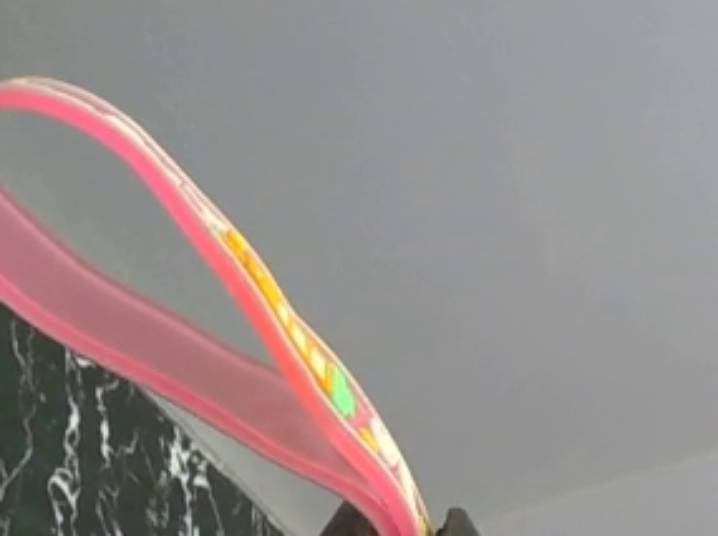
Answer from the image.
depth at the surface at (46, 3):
551 millimeters.
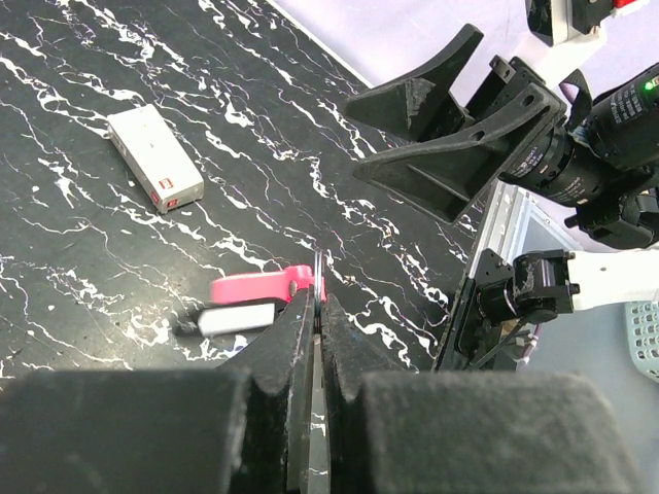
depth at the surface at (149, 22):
542 millimeters.
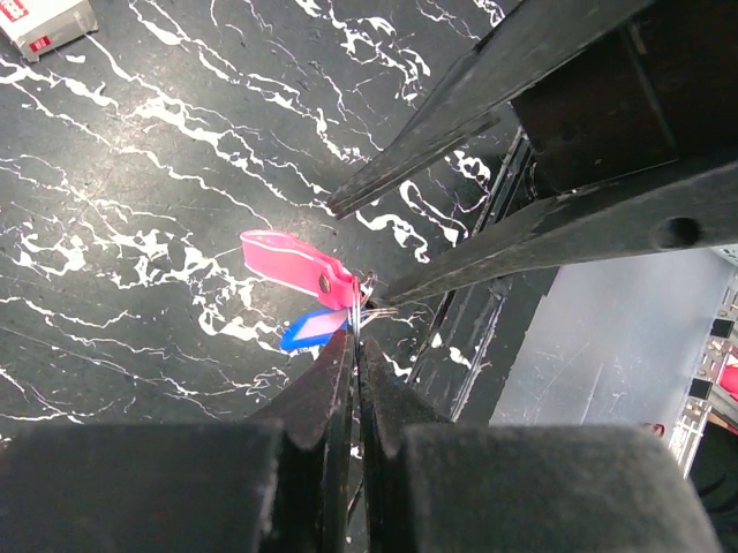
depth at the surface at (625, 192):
106 millimeters.
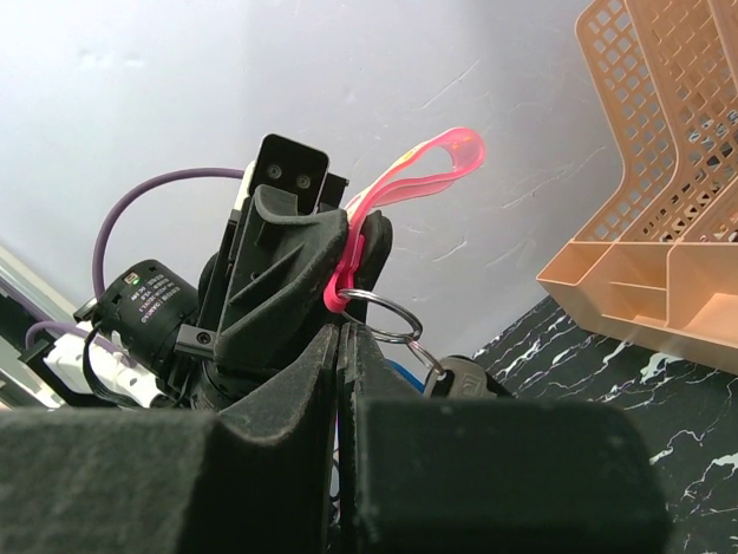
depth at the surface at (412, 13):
620 millimeters.
